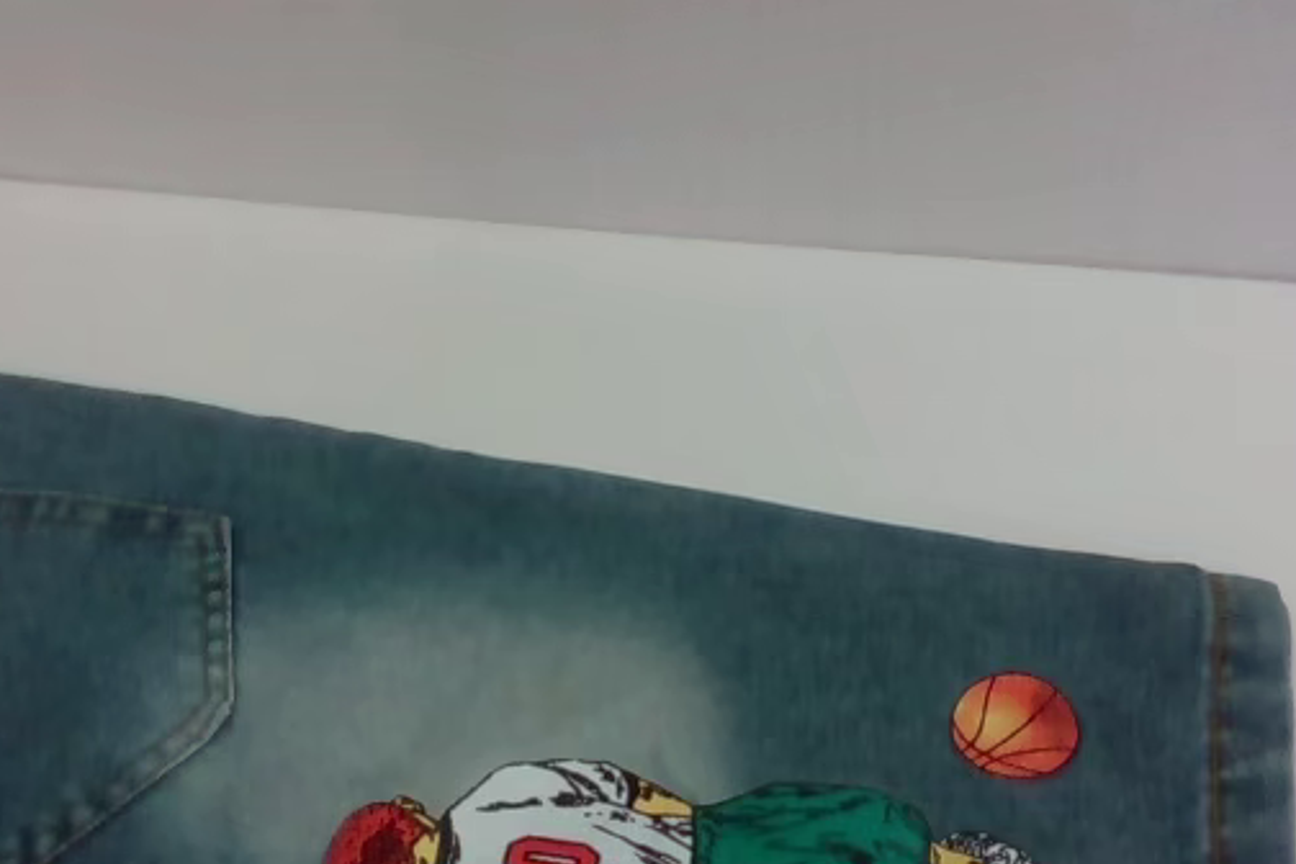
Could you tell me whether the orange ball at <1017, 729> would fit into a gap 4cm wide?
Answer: Yes.
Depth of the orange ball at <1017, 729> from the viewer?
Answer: 34.8cm.
